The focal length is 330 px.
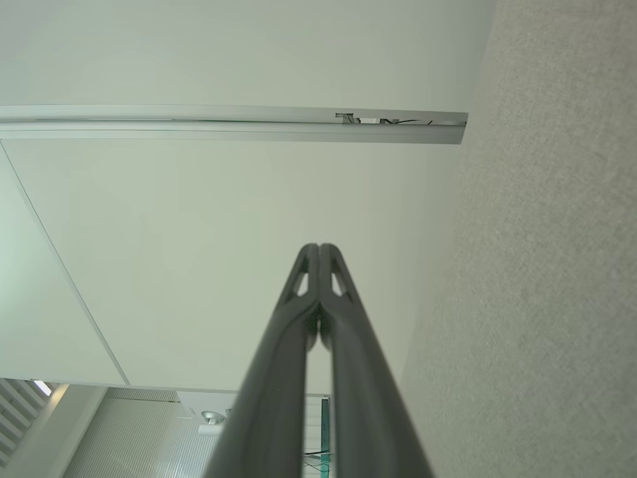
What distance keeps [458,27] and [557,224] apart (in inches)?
20.13

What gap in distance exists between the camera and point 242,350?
112.4cm

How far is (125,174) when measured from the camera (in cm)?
74.7

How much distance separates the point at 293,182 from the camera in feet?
2.431

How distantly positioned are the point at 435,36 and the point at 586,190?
0.510 m

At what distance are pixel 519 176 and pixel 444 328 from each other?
215mm

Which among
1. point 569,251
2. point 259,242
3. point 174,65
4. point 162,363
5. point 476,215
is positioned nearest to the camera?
point 569,251

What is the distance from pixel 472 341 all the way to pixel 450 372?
0.243ft

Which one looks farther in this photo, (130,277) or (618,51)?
(130,277)

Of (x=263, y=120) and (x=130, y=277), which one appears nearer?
(x=263, y=120)

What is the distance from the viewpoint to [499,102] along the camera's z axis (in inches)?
10.94

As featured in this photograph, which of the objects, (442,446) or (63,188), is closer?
(442,446)

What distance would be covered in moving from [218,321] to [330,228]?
50.5 cm

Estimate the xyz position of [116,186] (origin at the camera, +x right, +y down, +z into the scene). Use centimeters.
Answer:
(-47.8, -12.3, 76.7)

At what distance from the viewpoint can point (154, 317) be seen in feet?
3.404

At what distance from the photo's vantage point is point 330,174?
72.6cm

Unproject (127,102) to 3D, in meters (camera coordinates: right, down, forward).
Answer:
(-0.387, -0.277, 0.654)

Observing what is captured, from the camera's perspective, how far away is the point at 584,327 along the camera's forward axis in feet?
0.557

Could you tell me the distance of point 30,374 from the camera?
1221mm

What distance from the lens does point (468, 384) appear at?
31.2 cm

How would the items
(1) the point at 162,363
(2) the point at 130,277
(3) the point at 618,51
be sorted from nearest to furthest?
(3) the point at 618,51 < (2) the point at 130,277 < (1) the point at 162,363

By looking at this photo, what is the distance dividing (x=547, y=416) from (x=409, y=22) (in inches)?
23.48

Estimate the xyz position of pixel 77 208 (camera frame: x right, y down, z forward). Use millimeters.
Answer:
(-599, -77, 805)
